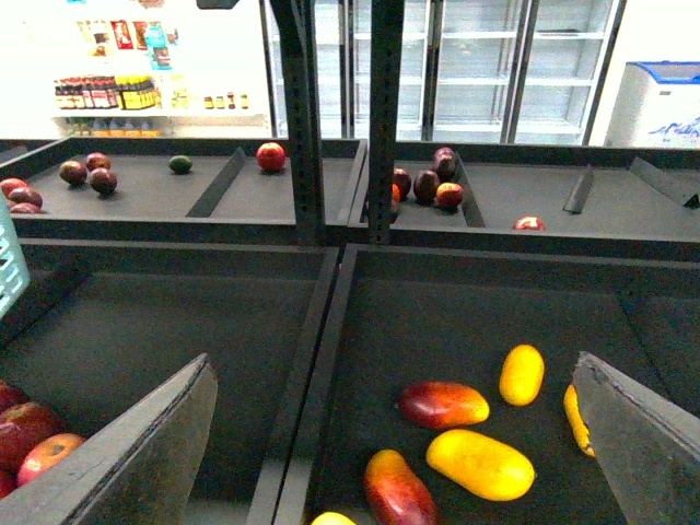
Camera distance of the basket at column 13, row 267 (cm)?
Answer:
I'd say 55.2 cm.
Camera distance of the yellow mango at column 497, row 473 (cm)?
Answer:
I'd say 49.1 cm.
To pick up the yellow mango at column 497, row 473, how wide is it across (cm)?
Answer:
About 6.6 cm.
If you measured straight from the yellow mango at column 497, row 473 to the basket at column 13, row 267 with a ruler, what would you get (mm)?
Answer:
About 645 mm.
